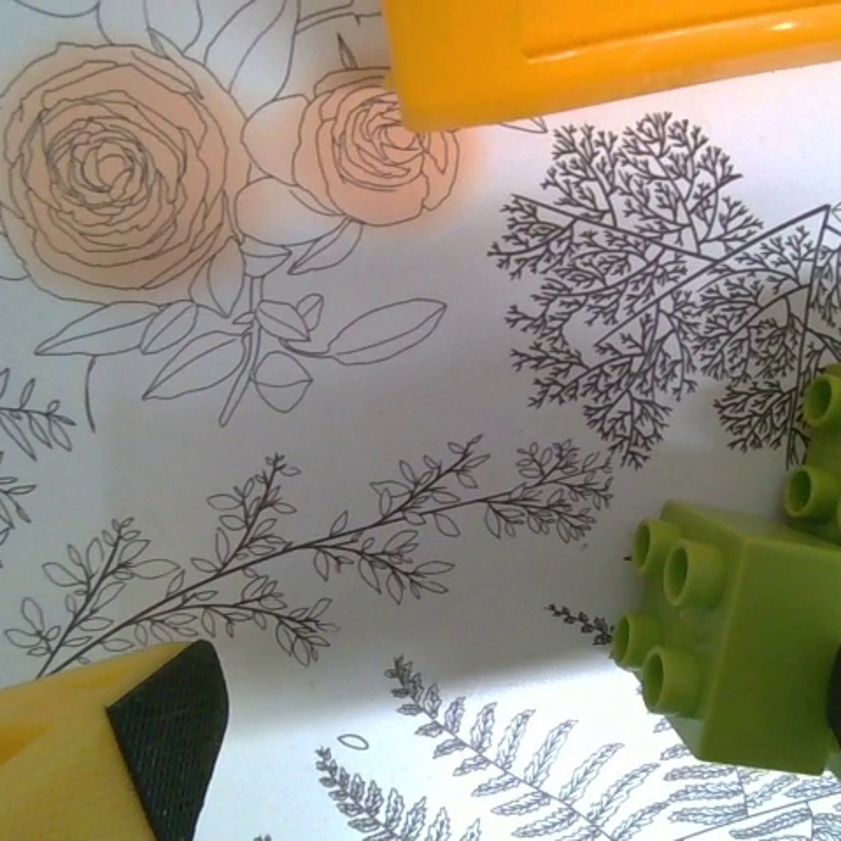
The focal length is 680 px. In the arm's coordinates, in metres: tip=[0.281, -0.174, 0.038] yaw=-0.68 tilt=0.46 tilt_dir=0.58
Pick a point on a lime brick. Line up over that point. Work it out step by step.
Lime brick: pixel (743, 638)
Going straight down, the gripper lands at: (502, 616)
Error right in the image ≈ 0.030 m
Error up in the image ≈ 0.004 m
Image right, in the arm's axes = (cos(yaw), sin(yaw)) = (cos(-0.68), sin(-0.68)) = (0.778, -0.629)
Image up, in the arm's axes = (-sin(yaw), cos(yaw)) = (0.629, 0.778)
Move = error right * image right + error up * image up = 0.030 * (0.778, -0.629) + 0.004 * (0.629, 0.778) = (0.026, -0.016) m
Target = tip + move = (0.281, -0.174) + (0.026, -0.016) = (0.307, -0.190) m
Length of the move = sqrt(0.026^2 + (-0.016)^2) = 0.031 m
Lined up before the move (within 0.02 m)? 0.031 >= 0.02, so no
